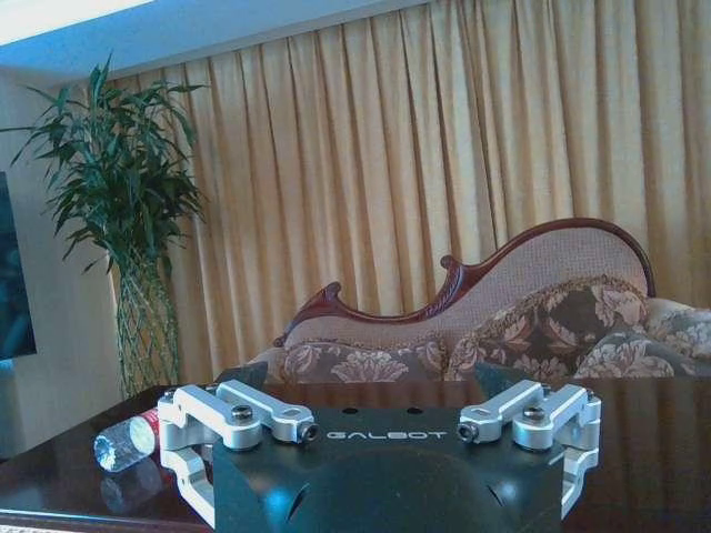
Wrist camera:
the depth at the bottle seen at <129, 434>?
64.8cm.
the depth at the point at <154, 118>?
266.1cm.
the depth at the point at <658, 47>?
214.5cm.
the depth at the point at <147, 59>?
259.8cm.
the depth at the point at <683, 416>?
61.6cm.
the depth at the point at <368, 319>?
208.6cm.
